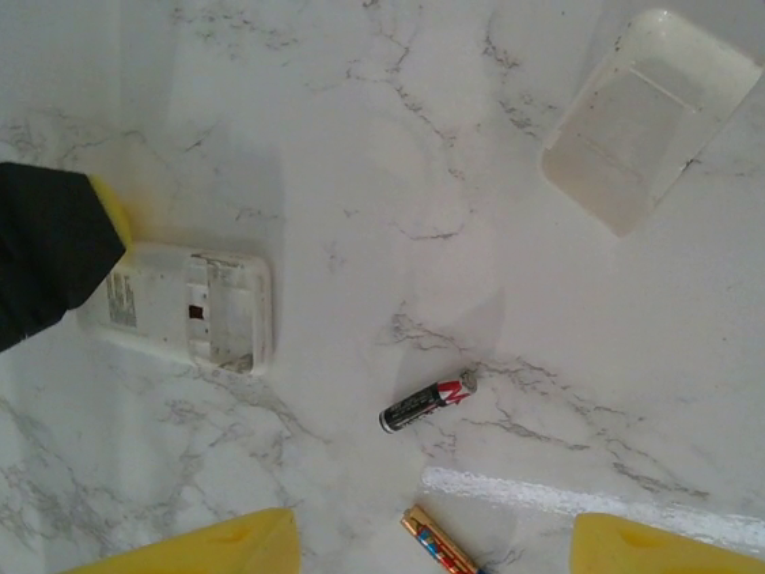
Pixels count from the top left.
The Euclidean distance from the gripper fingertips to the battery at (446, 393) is 10.3 centimetres.
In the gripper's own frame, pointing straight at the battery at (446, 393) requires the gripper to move down.
